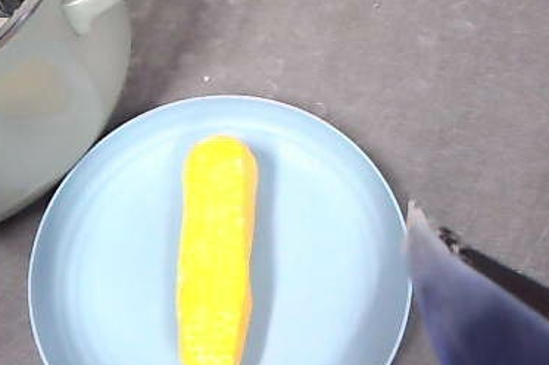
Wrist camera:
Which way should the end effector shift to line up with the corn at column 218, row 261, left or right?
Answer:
Right!
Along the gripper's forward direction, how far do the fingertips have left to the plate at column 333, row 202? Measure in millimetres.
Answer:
213 millimetres more.
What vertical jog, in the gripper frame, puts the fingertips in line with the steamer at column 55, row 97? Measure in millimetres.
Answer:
It's 50 millimetres down in the gripper's frame.
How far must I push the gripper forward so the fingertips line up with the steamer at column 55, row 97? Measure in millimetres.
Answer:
216 millimetres more.
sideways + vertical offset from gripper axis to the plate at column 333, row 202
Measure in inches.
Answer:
The gripper should go 3.3 inches to the right and 4.4 inches down.
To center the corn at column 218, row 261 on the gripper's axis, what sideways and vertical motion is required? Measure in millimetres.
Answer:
To line the gripper up with the corn at column 218, row 261 in its own frame, it should move 18 millimetres to the right and 118 millimetres down.
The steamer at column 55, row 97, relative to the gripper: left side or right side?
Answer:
Pretty sure it's left.
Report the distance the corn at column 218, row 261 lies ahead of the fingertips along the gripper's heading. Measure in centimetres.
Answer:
Looks like 16.6 centimetres.
